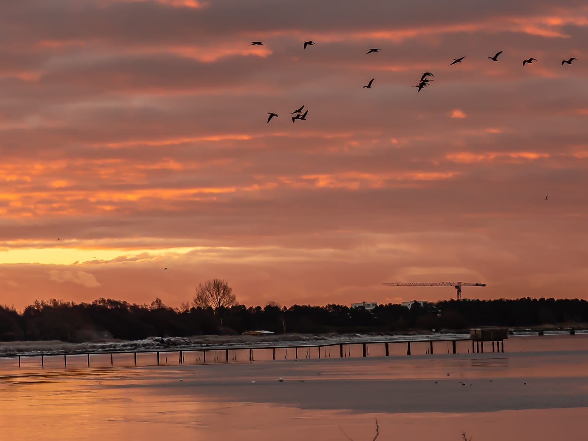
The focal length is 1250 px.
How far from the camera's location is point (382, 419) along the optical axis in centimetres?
7738

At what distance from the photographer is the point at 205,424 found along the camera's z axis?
71731mm

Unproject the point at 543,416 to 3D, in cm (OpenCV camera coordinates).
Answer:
(1467, 1162, 7846)

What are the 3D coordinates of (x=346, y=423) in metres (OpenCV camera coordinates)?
(2.89, 11.61, 73.89)

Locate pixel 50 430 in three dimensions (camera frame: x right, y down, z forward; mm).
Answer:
(-13188, 11429, 67529)

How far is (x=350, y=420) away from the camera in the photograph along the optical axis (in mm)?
76223

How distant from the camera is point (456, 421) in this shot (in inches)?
2973

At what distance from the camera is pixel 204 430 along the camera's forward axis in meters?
67.2

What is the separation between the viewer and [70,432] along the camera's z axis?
66.6 metres

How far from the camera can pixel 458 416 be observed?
7869 centimetres

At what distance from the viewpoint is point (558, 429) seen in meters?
69.4

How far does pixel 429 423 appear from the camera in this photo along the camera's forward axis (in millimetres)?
72773
